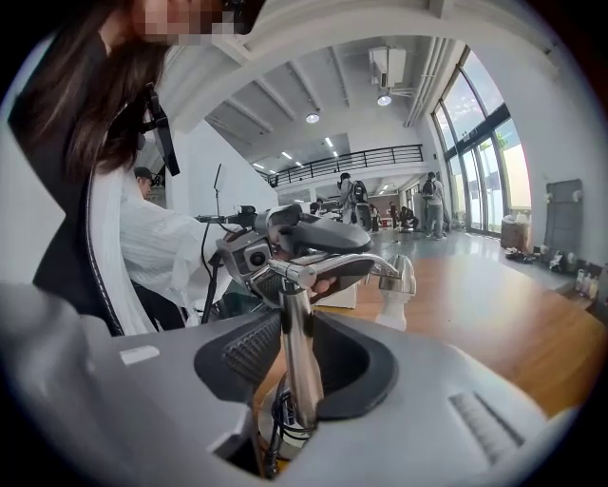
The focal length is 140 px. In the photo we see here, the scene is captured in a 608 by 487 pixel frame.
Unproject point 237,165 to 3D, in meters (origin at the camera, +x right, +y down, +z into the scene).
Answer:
(-1.885, -2.244, 3.807)

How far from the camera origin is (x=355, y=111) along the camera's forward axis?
5.34m

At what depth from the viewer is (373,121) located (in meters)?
5.29

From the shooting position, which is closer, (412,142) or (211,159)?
(211,159)

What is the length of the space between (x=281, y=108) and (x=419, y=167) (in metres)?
7.02

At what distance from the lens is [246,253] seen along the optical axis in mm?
159

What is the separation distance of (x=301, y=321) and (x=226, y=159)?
442.1 centimetres

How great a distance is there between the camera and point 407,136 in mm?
4929

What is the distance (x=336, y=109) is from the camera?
218.06 inches

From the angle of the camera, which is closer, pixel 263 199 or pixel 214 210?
pixel 214 210

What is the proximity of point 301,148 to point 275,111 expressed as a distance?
2396 mm

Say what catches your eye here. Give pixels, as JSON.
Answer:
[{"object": "thicker upright post", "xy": [297, 357]}]

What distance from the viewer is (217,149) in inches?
118.19

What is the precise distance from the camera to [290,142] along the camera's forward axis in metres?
6.98

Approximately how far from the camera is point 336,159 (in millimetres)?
6782

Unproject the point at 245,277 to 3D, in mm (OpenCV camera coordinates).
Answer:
(-65, 43, 159)

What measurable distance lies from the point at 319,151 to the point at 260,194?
15.246 feet

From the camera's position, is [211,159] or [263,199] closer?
[211,159]
